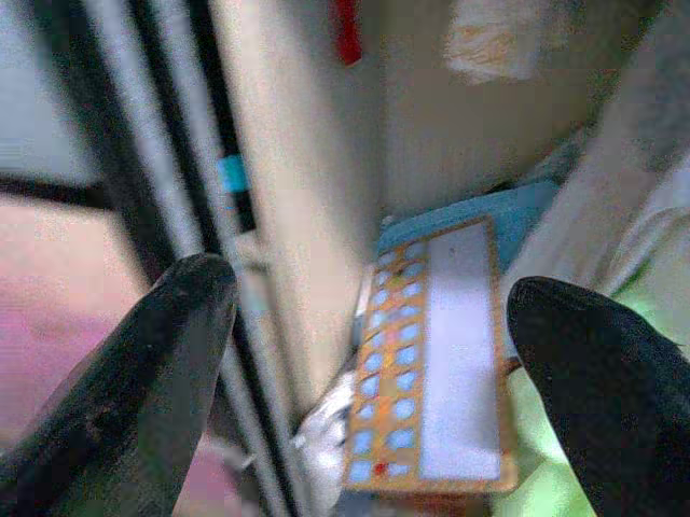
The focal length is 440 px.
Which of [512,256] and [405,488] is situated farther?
[512,256]

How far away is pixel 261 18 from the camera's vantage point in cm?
33.3

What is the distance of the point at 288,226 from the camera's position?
1.395ft

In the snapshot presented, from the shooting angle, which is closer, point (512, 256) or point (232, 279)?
point (232, 279)

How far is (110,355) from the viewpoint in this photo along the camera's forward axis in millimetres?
62

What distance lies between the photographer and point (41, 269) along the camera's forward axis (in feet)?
1.113

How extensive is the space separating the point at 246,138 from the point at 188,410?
32.9cm

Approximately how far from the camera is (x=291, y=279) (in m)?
0.453

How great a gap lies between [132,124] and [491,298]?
439 millimetres

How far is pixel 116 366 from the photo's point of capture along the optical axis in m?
0.061

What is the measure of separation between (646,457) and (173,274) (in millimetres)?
83

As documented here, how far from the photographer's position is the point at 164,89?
0.241 metres

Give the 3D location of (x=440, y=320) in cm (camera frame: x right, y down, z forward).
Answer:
(11.8, 8.1, 56.5)

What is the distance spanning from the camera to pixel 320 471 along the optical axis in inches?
20.54

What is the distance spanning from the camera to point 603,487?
7.1 centimetres

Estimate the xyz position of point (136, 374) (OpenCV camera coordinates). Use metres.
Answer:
(-0.029, 0.016, 0.060)

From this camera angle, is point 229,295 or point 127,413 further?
point 229,295

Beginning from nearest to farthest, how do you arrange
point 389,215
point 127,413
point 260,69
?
point 127,413
point 260,69
point 389,215

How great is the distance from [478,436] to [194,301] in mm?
444

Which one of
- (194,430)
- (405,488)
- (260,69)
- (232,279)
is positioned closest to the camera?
(194,430)

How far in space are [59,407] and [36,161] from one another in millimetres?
279

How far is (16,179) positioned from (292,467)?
39.5cm

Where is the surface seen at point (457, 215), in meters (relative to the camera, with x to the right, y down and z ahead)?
(0.162, -0.061, 0.655)
